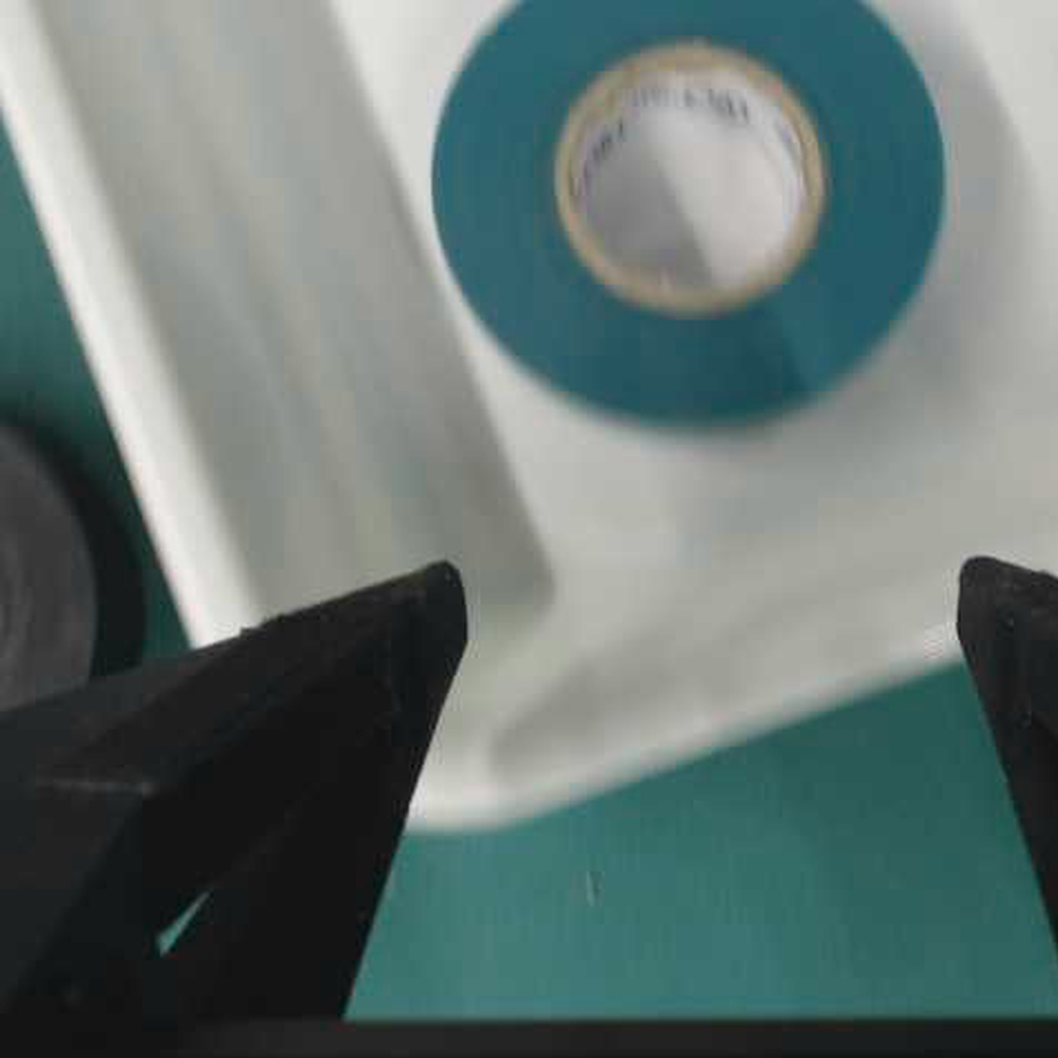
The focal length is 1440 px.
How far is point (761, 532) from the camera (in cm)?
22.0
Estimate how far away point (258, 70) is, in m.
0.220
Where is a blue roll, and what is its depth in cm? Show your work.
Pixel: (747, 361)
Opposite edges: (436, 212), (943, 212)
Size in the image = 943 - 436 = 507 px
True size ≈ 7.1 cm
Distance = focal length · true size / size in the image = 1440 · 7.1 / 507 = 20.2 cm
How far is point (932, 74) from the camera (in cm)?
22.4
